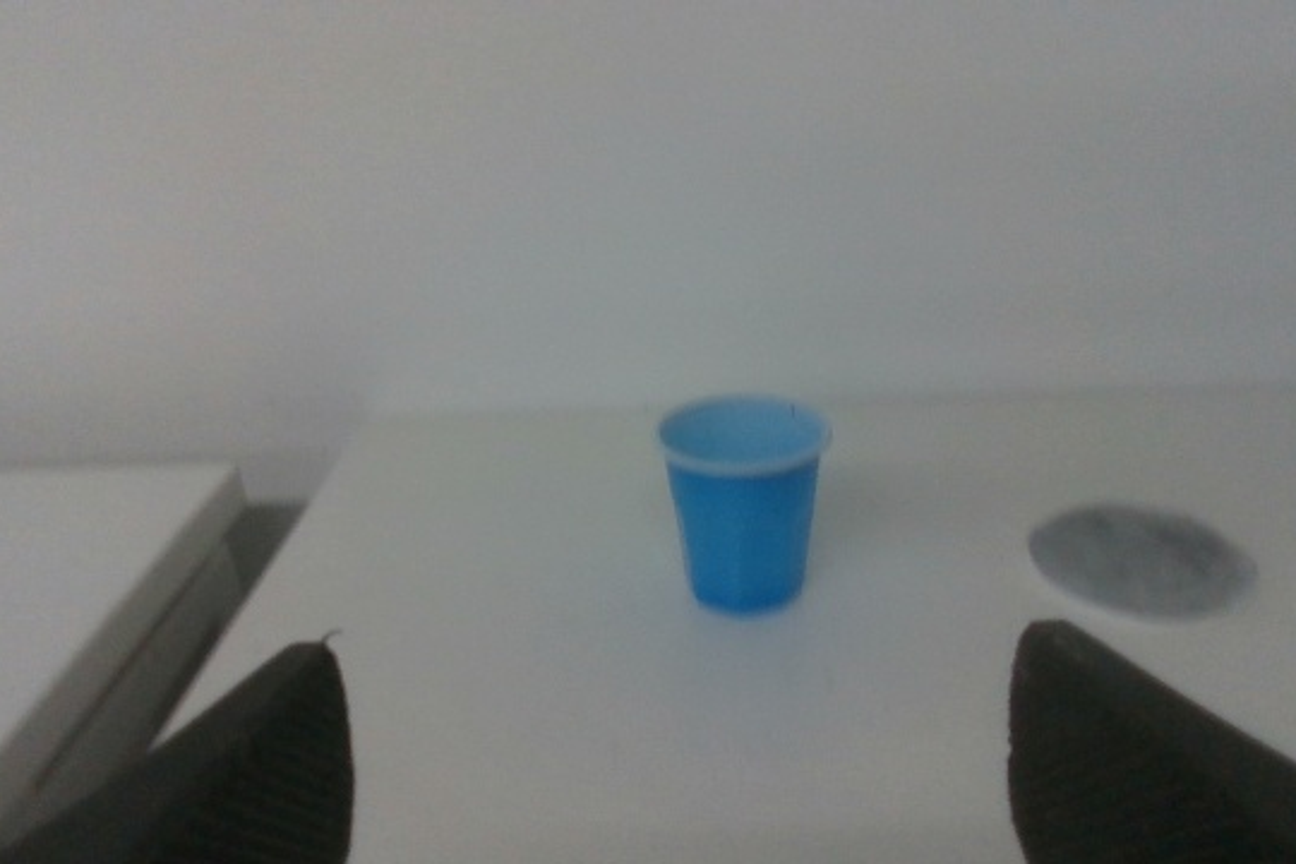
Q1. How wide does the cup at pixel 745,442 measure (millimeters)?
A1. I'd say 54 mm.

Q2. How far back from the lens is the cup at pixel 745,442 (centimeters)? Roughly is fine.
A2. Roughly 46 cm from the viewpoint.

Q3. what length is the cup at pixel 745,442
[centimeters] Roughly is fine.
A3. Around 9 cm long.

